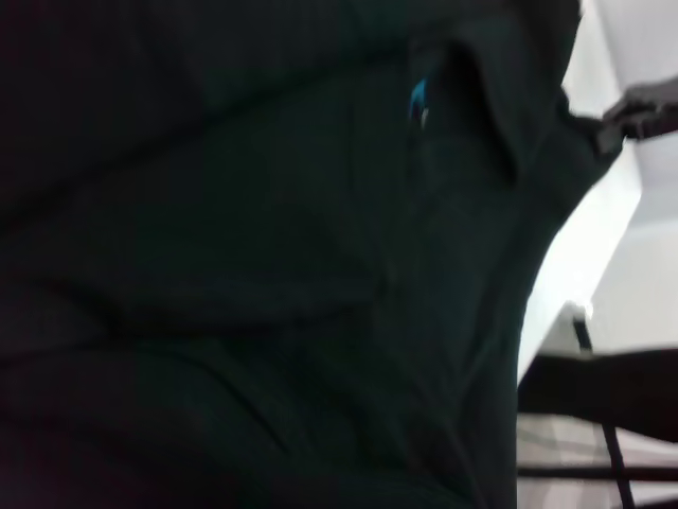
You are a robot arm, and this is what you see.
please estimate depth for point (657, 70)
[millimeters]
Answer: 778 millimeters
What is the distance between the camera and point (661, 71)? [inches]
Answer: 30.5 inches
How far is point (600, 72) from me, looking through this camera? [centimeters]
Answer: 72.2 centimeters
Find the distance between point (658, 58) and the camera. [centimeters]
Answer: 77.5 centimeters
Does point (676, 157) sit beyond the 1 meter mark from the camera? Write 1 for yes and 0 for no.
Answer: 0
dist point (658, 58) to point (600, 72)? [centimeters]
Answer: 11.0 centimeters
